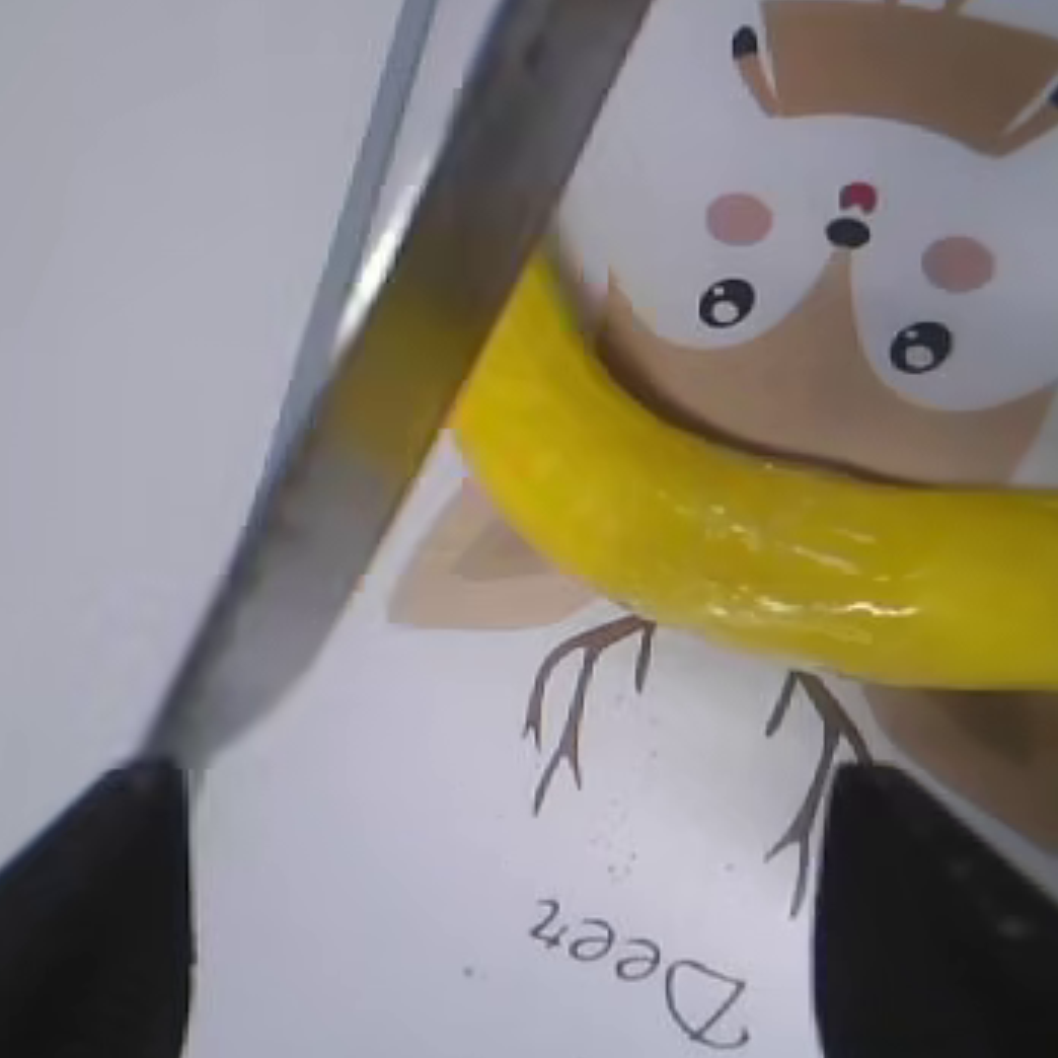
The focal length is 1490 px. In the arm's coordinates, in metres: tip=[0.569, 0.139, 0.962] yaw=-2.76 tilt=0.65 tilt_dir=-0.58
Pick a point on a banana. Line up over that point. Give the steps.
Banana: pixel (892, 585)
Going straight down, the gripper lands at: (851, 777)
Error right in the picture ≈ 0.014 m
Error up in the picture ≈ 0.033 m
Picture right, in the arm's axes = (cos(yaw), sin(yaw)) = (cos(-2.76), sin(-2.76)) = (-0.928, -0.372)
Picture up, in the arm's axes = (-sin(yaw), cos(yaw)) = (0.372, -0.928)
Move = error right · picture right + error up · picture up = 0.014 · (-0.928, -0.372) + 0.033 · (0.372, -0.928) = (-0.001, -0.036) m
Goal = tip + move = (0.569, 0.139) + (-0.001, -0.036) = (0.568, 0.103) m
Distance to move = √((-0.001)² + (-0.036)²) = 0.036 m
Lined up before the move (within 0.02 m)? 0.036 ≥ 0.02, so no
